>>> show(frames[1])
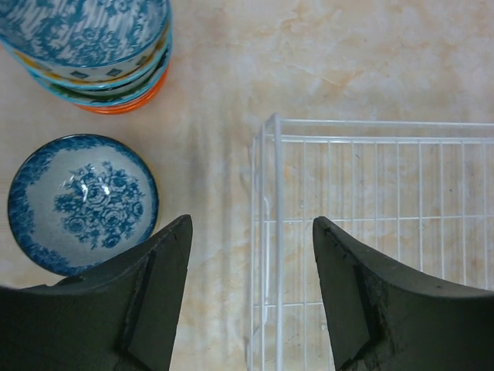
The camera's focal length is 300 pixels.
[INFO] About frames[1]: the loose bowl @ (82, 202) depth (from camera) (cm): 28.6
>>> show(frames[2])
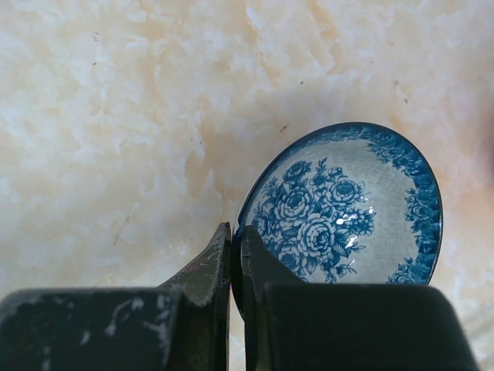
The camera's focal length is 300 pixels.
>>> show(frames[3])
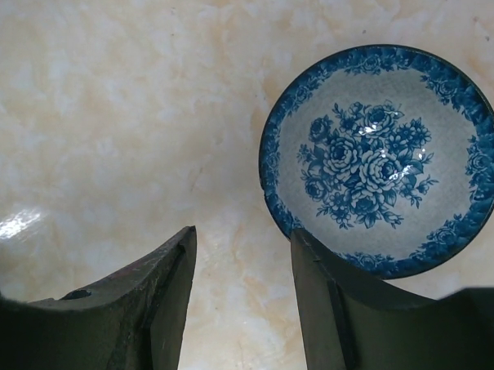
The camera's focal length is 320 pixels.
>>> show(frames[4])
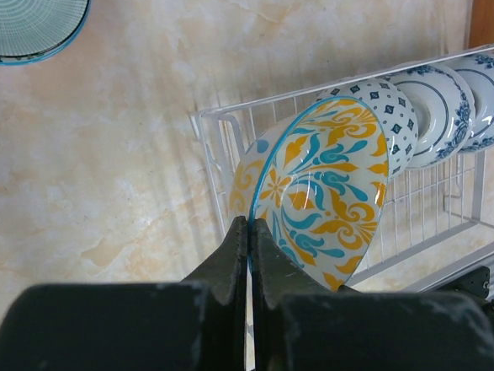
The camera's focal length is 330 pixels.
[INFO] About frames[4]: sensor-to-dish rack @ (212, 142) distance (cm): 37.2
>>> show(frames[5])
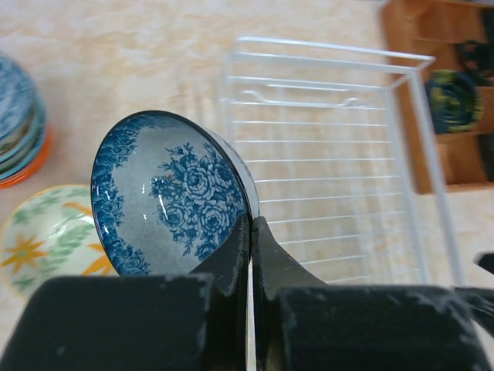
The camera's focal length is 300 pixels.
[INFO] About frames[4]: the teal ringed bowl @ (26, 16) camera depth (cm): 22.2
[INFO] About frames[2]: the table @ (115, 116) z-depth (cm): 19.3
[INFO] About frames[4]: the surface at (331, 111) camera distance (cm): 18.7
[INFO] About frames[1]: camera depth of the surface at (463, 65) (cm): 39.1
